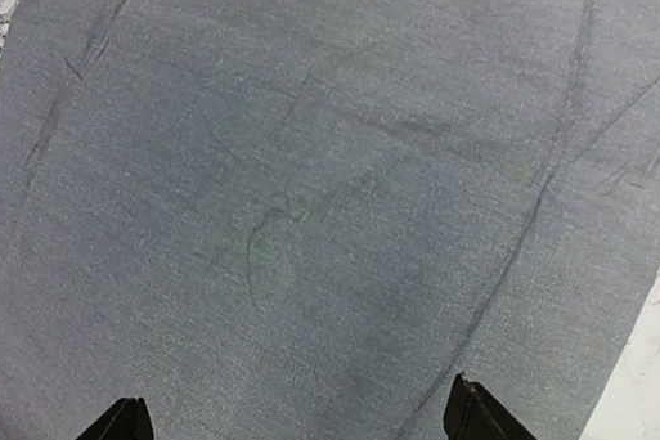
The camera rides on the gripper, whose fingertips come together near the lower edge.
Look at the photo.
> how much further forward from the gripper tips to the grey cloth near (322, 153)
Report lengths in mm. Roughly is fine.
135
> Tell me the sideways distance I'd have to cover to line up with the grey cloth near (322, 153). Report lengths in mm. Roughly is fine. Count right as positive.
+18
> As seen by the hand camera, should the hand move up or down to line up on the grey cloth near (322, 153)?
up
